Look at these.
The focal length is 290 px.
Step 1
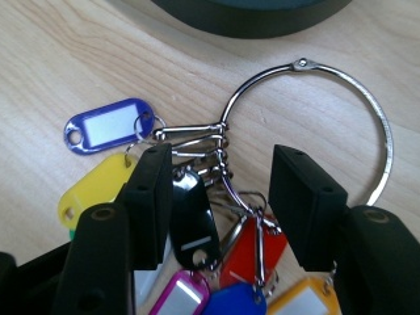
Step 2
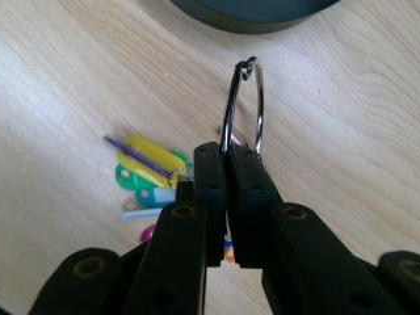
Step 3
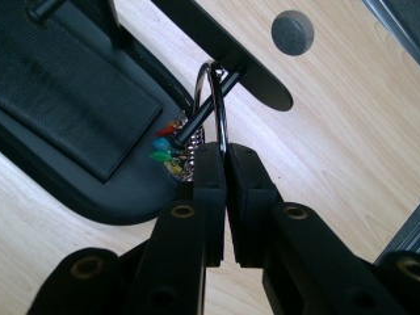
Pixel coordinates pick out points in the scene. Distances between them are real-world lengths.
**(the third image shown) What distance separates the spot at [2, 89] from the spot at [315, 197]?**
Approx. 337 mm

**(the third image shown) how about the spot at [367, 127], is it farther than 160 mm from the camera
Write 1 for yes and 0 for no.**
1

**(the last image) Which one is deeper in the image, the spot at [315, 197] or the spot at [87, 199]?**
The spot at [315, 197]

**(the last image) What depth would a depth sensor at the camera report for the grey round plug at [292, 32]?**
Approx. 303 mm

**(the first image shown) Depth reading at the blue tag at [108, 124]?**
Approx. 140 mm

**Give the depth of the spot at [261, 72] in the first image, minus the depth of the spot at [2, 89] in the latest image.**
-109 mm

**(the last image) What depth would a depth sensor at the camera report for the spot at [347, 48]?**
Approx. 315 mm

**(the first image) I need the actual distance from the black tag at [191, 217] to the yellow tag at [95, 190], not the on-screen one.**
Approx. 50 mm

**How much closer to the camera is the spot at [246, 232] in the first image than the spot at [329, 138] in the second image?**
57 mm

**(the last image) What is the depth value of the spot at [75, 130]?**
Approx. 266 mm

